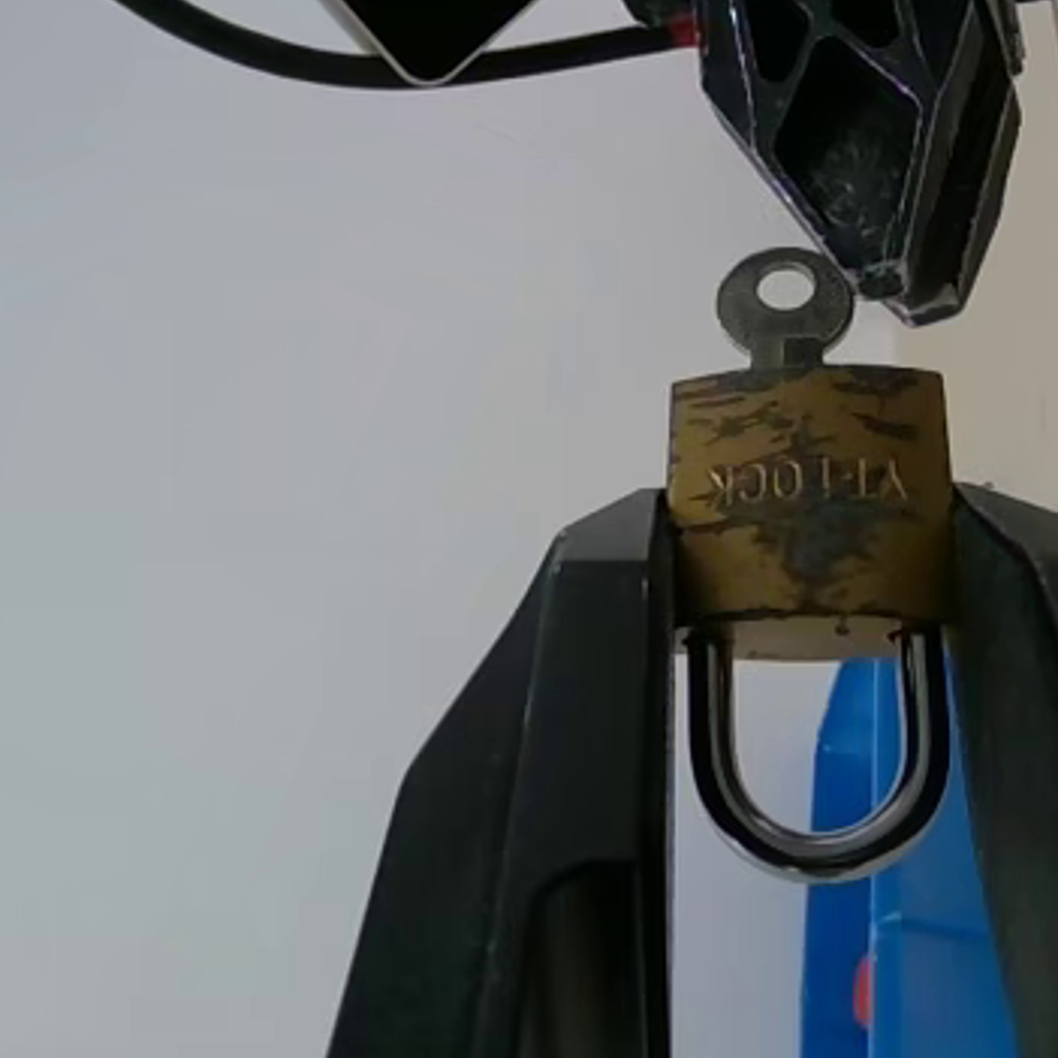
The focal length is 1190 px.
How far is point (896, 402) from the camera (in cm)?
9.9
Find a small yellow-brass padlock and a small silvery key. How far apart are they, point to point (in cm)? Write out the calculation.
Small yellow-brass padlock: at (806, 535), depth ≈ 9.4 cm
Small silvery key: at (788, 302), depth ≈ 10.9 cm
Offset across the image ≈ 2.0 cm
Depth offset = 10.9 - 9.4 = 1.5 cm
Straight-line distance = √(offset across the image² + depth offset²) = √(2.0² + 1.5²) = 2.5 cm
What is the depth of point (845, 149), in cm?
10.6
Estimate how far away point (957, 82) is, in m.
0.099
